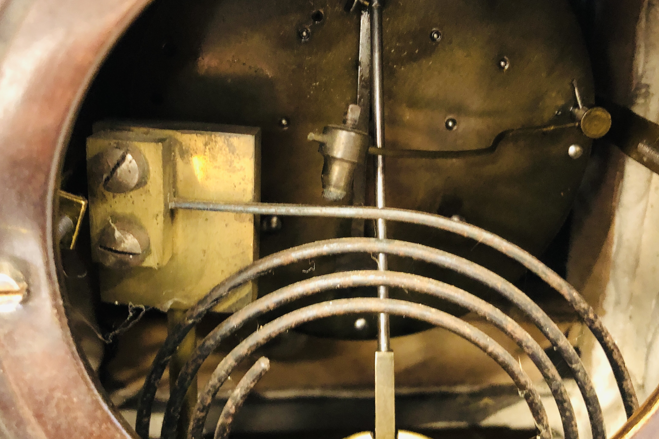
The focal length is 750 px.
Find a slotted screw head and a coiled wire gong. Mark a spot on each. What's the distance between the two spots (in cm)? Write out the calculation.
Slotted screw head: pixel (122, 244), depth: about 14.6 cm
Coiled wire gong: pixel (375, 308), depth: about 13.7 cm
Gap across the image: about 5.0 cm
Depth gap = 14.6 - 13.7 = 0.9 cm
Distance = sqrt(gap across the image^2 + depth gap^2) = sqrt(5.0^2 + 0.9^2) = 5.1 cm
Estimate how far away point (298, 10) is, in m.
0.174
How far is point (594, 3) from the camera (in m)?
0.201
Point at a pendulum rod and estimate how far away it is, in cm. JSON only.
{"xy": [385, 333], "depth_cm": 15.4}
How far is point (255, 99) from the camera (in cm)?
17.9
